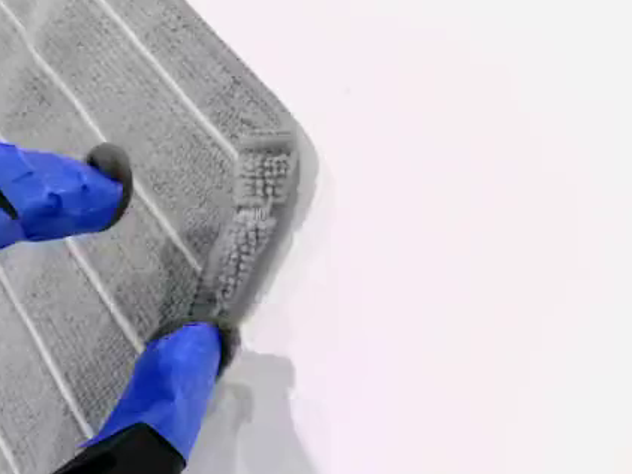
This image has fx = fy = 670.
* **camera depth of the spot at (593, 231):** 13.7 cm.
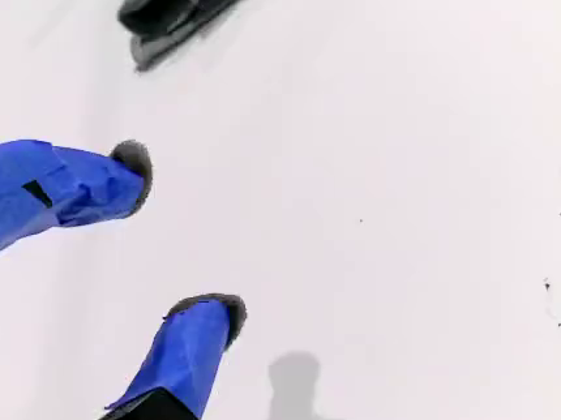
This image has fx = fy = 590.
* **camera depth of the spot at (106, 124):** 31.1 cm.
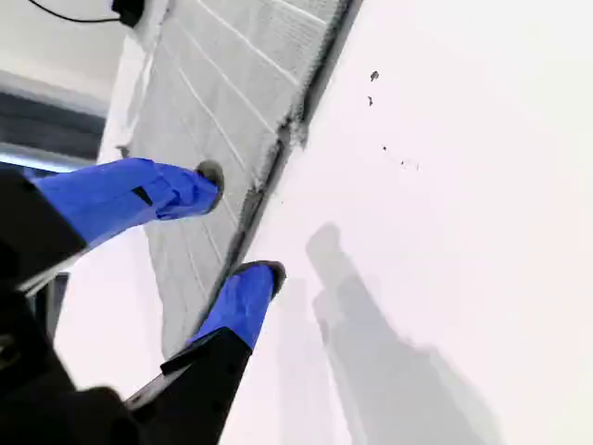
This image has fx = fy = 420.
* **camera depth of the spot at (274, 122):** 19.4 cm.
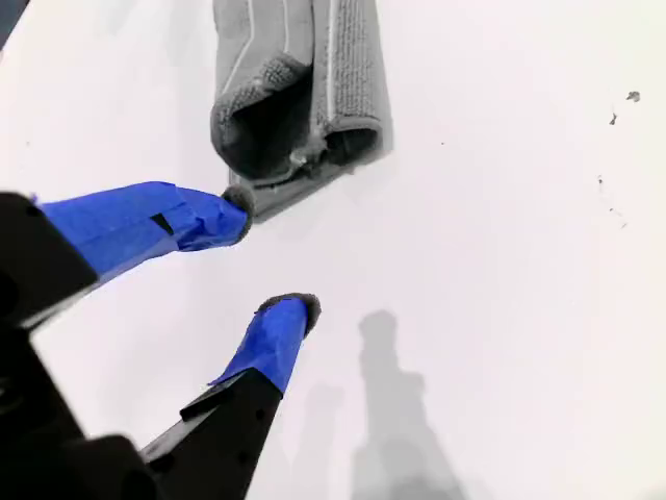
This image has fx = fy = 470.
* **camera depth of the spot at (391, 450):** 19.0 cm.
